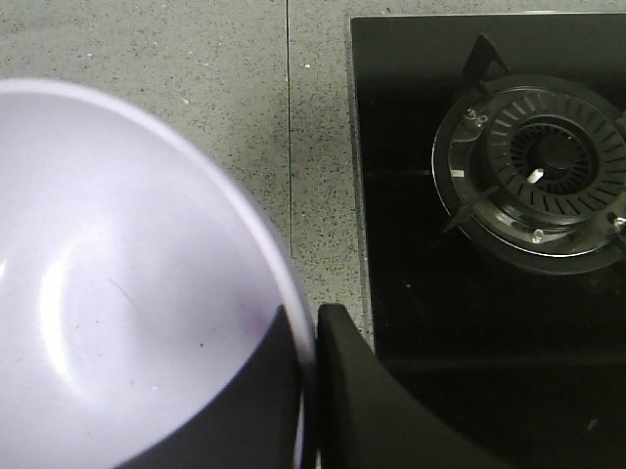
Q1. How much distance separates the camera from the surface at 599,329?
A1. 0.363 metres

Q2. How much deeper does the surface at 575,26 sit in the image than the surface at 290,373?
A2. 0.384 metres

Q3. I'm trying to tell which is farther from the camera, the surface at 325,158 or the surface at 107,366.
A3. the surface at 325,158

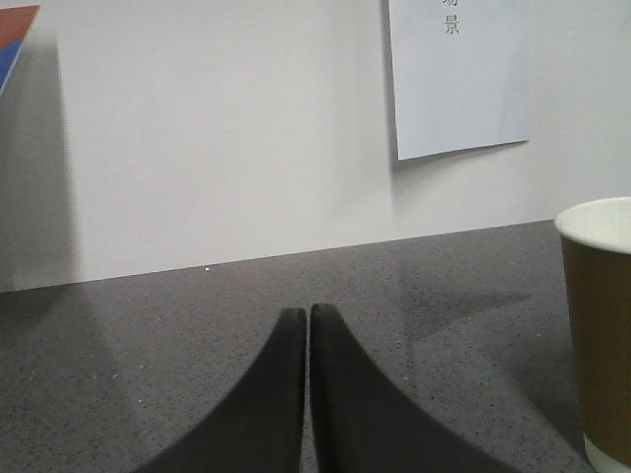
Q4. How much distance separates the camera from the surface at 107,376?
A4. 0.402 metres

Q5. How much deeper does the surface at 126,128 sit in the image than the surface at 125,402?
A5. 0.243 metres

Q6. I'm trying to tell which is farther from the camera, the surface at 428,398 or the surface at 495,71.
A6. the surface at 495,71

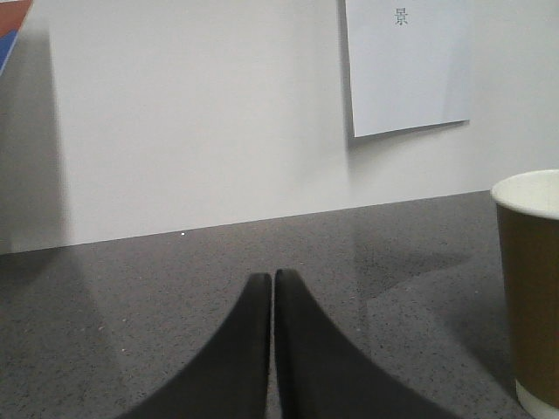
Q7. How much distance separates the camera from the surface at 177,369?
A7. 0.331 metres

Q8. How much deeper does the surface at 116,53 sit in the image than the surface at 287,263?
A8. 0.095 metres

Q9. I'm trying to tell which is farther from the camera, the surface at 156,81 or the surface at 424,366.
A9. the surface at 156,81

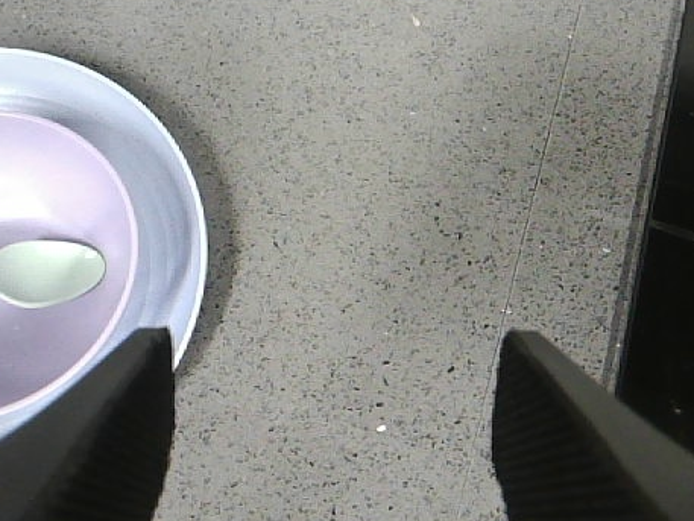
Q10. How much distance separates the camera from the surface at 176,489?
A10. 0.352 metres

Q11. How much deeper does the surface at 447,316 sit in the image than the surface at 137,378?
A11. 0.288 metres

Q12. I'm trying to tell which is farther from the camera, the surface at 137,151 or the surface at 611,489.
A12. the surface at 137,151

